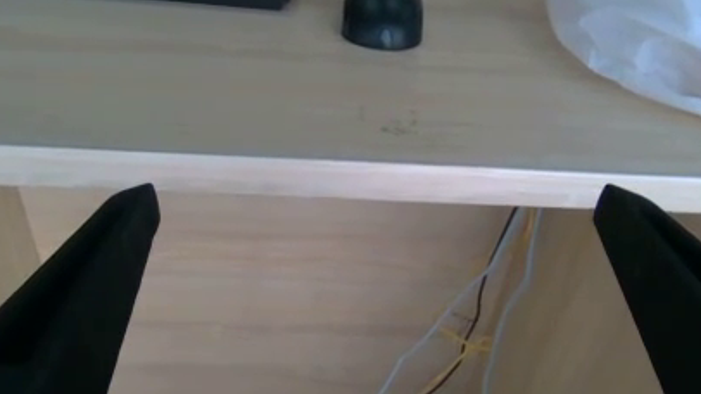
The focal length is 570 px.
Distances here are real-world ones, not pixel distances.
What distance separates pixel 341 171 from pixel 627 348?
1.604ft

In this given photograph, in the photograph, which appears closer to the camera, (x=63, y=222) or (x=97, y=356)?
(x=97, y=356)

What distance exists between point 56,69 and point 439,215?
0.60 metres

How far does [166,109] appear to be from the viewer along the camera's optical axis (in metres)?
0.26

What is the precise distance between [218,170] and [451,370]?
0.85 m

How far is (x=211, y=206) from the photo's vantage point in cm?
77.0

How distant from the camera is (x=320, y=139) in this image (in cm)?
24.9

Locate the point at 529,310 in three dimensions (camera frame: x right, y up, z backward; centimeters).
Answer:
(25.2, -16.1, -79.2)

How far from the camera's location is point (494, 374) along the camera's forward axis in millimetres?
895

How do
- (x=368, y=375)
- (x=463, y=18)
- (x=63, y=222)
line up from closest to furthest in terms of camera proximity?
(x=463, y=18) → (x=63, y=222) → (x=368, y=375)

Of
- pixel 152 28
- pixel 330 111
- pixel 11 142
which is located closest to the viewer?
pixel 11 142

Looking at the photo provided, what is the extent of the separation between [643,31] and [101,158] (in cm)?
27.7

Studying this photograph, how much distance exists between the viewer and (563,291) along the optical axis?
706 mm

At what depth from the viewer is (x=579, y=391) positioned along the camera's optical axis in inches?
26.45

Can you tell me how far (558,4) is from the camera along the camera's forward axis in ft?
1.19

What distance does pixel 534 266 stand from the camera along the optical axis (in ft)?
2.54

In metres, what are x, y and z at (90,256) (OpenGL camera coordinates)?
(-0.047, -0.011, -0.099)

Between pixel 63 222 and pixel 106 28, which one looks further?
pixel 63 222

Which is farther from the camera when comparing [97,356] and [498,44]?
[498,44]

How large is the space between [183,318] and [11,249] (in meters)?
0.28

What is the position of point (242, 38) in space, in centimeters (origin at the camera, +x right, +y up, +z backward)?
(-6.4, 9.2, -33.0)

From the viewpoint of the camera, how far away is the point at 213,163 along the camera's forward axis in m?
0.23

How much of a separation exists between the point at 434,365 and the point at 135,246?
934 mm
